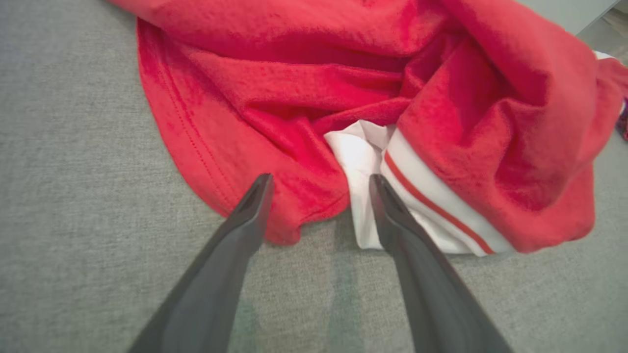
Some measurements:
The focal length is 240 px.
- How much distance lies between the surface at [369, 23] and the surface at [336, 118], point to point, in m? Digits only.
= 0.049
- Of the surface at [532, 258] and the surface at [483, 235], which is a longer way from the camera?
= surface at [532, 258]
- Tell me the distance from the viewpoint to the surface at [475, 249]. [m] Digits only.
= 0.117
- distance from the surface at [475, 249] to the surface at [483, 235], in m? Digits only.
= 0.012
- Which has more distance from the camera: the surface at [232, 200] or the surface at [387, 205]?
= surface at [232, 200]
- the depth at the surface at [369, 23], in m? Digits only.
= 0.117
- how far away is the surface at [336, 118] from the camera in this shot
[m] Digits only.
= 0.133
